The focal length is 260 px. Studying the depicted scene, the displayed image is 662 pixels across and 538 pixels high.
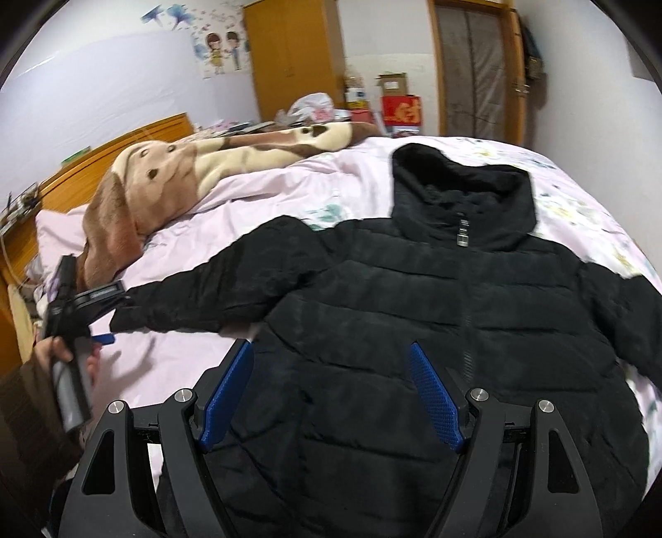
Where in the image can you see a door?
(475,70)

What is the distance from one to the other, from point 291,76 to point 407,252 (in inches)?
91.98

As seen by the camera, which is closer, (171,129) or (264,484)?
(264,484)

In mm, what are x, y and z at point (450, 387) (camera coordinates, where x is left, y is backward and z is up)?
(-43, -77, -39)

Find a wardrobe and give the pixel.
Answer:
(293, 57)

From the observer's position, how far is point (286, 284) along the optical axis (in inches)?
13.15

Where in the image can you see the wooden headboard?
(103, 165)

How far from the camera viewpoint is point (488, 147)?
2.769ft

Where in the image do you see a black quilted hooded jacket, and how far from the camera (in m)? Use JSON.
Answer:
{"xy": [435, 314], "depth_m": 0.272}

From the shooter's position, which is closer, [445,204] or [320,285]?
[320,285]

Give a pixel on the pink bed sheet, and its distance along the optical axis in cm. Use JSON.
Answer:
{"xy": [265, 194], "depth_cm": 68.7}

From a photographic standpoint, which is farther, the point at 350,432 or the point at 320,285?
the point at 320,285

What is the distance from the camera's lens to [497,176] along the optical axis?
1.275ft

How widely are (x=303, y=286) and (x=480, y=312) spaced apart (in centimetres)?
22.6

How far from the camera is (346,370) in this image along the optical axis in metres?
0.232

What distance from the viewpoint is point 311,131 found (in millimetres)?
943

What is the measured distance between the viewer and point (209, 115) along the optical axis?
1.521 m

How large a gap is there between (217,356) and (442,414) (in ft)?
0.998

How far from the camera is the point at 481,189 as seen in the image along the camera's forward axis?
1.373 feet

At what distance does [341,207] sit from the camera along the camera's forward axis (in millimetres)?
527

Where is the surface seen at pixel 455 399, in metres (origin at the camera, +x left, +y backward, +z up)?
(-0.042, -0.071, -0.041)

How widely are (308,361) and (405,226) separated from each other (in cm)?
27.2
